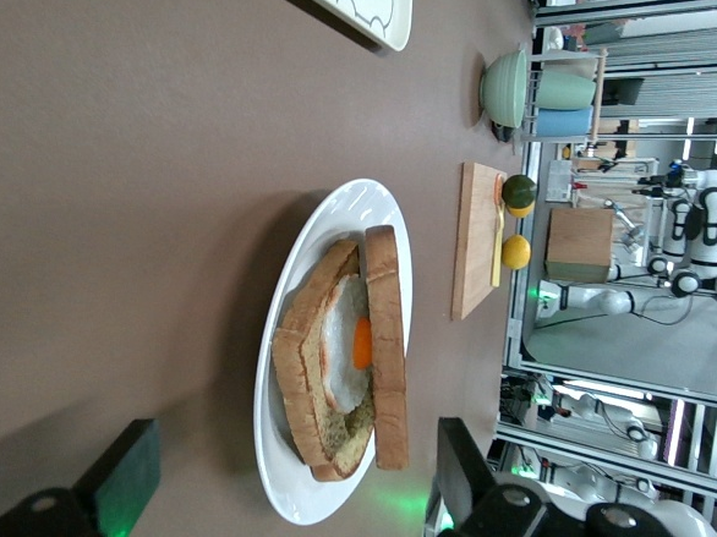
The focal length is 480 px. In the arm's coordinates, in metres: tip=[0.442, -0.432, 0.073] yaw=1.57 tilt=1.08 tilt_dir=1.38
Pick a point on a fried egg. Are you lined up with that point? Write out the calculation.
Fried egg: at (345, 329)
Going straight down, the gripper lands at: (139, 375)
Error right in the image ≈ 0.123 m
Error up in the image ≈ -0.021 m, after correcting for the viewing angle (in raw pixels, the point is above the landing spot)
Image right, in the arm's axes = (cos(yaw), sin(yaw)) = (cos(1.57), sin(1.57)) = (0.001, 1.000)
Image up, in the arm's axes = (-sin(yaw), cos(yaw)) = (-1.000, 0.001)
Move = error right × image right + error up × image up = 0.123 × (0.001, 1.000) + (-0.021) × (-1.000, 0.001) = (0.021, 0.123) m
Target = tip + move = (0.442, -0.432) + (0.021, 0.123) = (0.463, -0.309) m
Distance to move = √(0.021² + 0.123²) = 0.125 m
Lined up (within 0.02 m)? 0.125 ≥ 0.02, so no
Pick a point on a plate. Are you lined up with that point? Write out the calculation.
Plate: at (362, 203)
Going straight down, the gripper lands at: (139, 375)
Error right in the image ≈ 0.172 m
Error up in the image ≈ 0.049 m
Image right, in the arm's axes = (cos(yaw), sin(yaw)) = (cos(1.57), sin(1.57)) = (0.001, 1.000)
Image up, in the arm's axes = (-sin(yaw), cos(yaw)) = (-1.000, 0.001)
Move = error right × image right + error up × image up = 0.172 × (0.001, 1.000) + 0.049 × (-1.000, 0.001) = (-0.049, 0.172) m
Target = tip + move = (0.442, -0.432) + (-0.049, 0.172) = (0.393, -0.260) m
Distance to move = √((-0.049)² + 0.172²) = 0.179 m
Lined up (within 0.02 m)? 0.179 ≥ 0.02, so no
